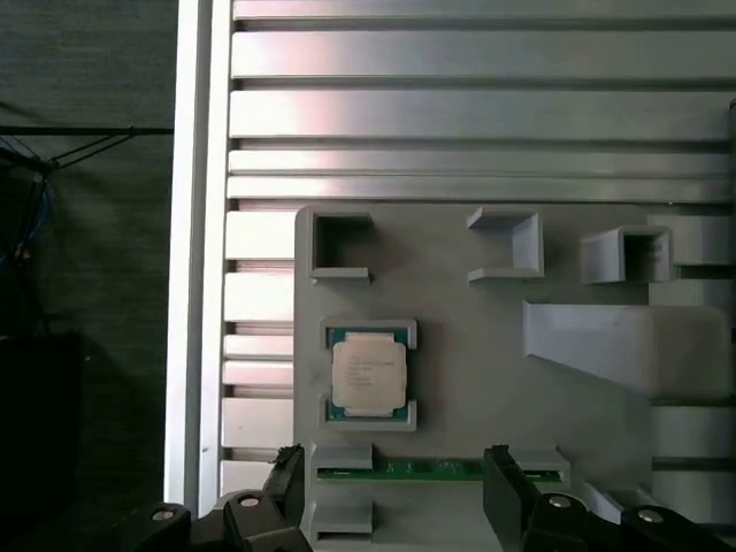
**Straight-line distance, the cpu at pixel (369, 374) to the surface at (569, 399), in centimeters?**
12.4cm

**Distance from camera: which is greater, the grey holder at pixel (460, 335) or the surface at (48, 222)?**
the surface at (48, 222)

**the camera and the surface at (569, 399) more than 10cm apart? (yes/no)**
yes

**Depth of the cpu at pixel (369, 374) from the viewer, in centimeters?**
26.6cm

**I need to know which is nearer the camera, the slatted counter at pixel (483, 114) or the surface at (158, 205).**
the slatted counter at pixel (483, 114)

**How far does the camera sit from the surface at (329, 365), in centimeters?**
28.1cm

